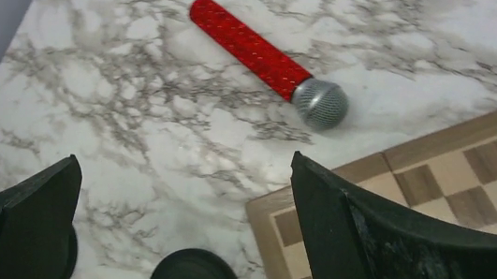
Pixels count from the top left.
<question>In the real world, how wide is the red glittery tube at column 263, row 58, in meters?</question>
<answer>0.036 meters</answer>
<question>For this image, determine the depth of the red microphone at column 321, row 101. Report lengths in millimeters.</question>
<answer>354 millimeters</answer>
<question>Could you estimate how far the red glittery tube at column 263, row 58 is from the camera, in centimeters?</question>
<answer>40.6 centimeters</answer>
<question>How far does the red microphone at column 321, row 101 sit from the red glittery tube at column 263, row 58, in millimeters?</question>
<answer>86 millimeters</answer>
